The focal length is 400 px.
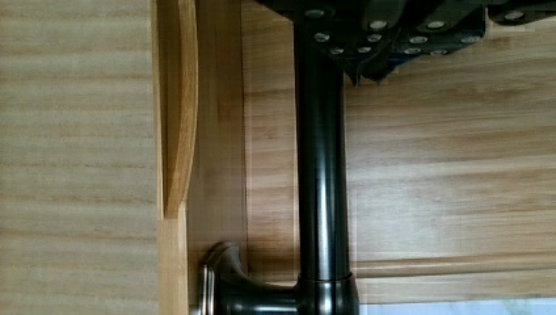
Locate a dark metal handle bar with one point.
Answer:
(320,163)

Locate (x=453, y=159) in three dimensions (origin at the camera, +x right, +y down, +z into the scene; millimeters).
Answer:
(94, 3, 225)

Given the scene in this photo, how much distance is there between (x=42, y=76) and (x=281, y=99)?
154 mm

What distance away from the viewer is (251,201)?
0.24m

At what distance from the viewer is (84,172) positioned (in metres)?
0.26

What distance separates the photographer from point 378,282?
0.23 m

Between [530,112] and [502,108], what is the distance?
14 mm

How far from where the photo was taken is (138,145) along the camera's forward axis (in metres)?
0.25

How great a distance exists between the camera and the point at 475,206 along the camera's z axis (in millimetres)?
223

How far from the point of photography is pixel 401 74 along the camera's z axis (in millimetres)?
229

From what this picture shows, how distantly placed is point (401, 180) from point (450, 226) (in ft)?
0.12

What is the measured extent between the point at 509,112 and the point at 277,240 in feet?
0.48

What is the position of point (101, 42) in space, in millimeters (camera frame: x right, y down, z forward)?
(-113, -68, 251)

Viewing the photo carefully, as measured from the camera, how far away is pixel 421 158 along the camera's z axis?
22.7 cm

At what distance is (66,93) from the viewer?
25.6 cm
